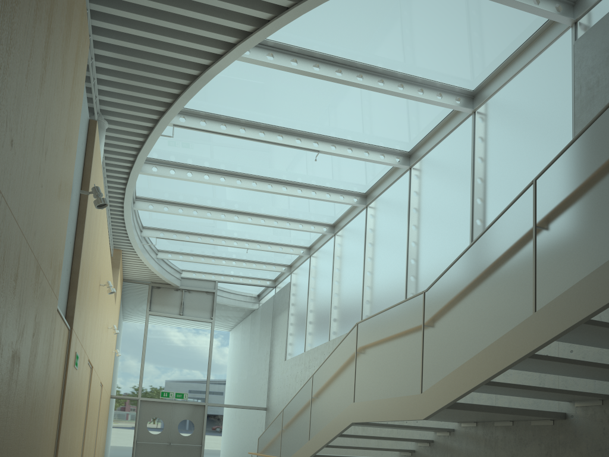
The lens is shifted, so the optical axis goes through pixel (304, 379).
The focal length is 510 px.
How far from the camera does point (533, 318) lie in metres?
3.49

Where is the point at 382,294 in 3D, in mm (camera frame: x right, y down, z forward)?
(1434, -1557, 9261)

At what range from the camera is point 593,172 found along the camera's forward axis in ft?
10.3

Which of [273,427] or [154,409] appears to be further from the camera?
[154,409]

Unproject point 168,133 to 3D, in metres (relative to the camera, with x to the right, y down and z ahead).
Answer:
(-2.18, -3.92, 8.05)

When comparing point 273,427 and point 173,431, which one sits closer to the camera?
point 273,427

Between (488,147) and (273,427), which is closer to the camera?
(488,147)

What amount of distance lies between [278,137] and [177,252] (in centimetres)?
664

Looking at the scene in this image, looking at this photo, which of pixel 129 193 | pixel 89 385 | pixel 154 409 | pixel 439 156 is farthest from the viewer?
pixel 154 409

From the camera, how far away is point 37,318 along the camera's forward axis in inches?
117

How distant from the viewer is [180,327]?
15597mm

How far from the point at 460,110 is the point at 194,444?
455 inches

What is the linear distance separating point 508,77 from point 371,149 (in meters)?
2.51

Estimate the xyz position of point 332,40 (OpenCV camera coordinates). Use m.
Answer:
(0.34, -4.06, 6.05)

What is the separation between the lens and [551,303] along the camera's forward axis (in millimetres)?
3355

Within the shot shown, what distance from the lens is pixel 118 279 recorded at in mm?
12277

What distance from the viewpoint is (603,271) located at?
118 inches

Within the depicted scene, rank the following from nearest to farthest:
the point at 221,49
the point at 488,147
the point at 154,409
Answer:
1. the point at 221,49
2. the point at 488,147
3. the point at 154,409

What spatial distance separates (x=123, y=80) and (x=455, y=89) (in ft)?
14.3

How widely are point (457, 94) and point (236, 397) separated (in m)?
10.9

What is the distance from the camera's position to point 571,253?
3.26m

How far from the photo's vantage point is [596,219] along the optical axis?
10.2 feet

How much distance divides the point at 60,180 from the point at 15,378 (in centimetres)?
146
